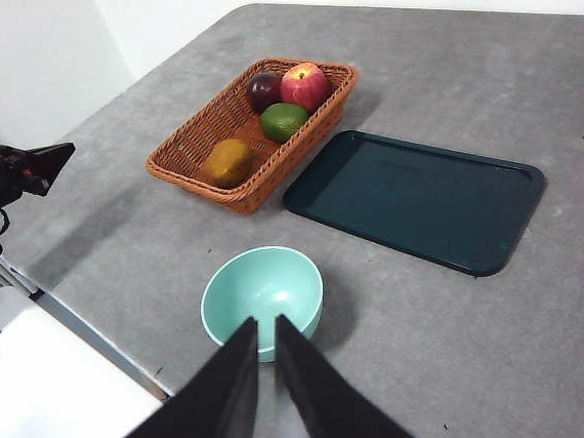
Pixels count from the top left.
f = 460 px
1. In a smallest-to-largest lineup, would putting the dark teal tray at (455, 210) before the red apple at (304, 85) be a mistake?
Yes.
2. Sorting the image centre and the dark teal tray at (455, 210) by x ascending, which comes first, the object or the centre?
The centre.
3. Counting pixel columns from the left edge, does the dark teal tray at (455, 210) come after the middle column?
Yes.
